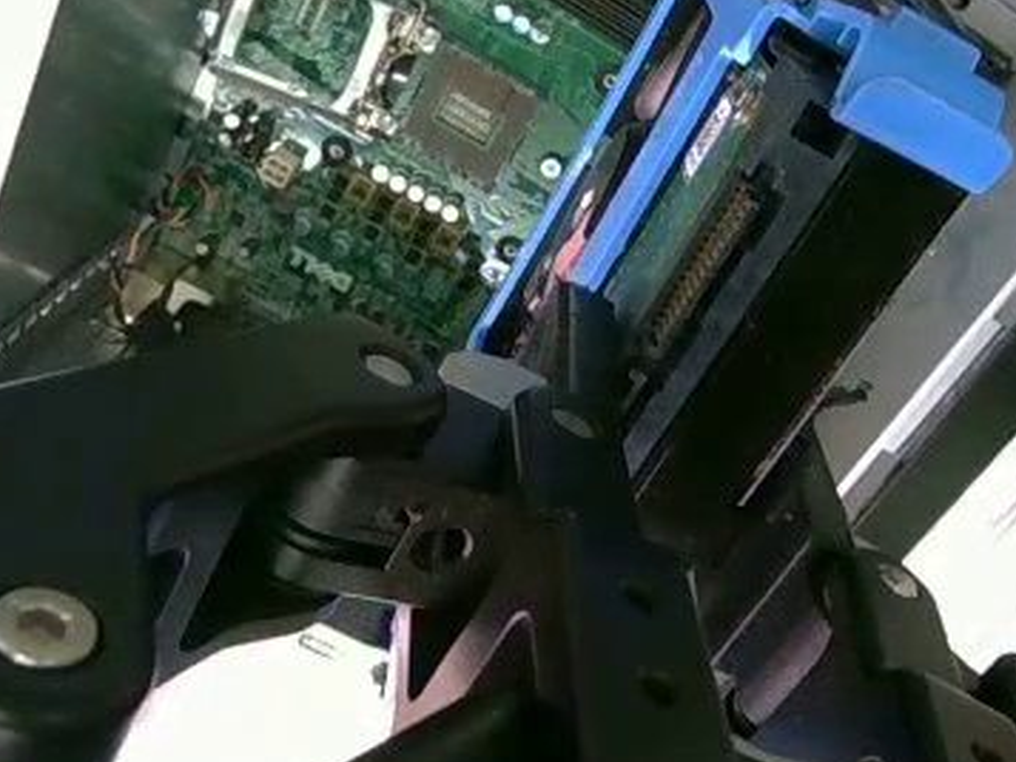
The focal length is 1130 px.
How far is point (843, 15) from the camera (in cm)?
12.9
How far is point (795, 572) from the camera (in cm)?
12.9
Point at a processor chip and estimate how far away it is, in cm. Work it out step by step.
Pixel: (473, 115)
Edges: (420, 92), (519, 142)
Apparent size = √((519 − 420)² + (142 − 92)²) = 111 px
Physical size ≈ 4.0 cm
Depth = focal length × physical size / apparent size = 1130 × 4.0 / 111 = 40.7 cm
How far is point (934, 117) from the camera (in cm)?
11.5
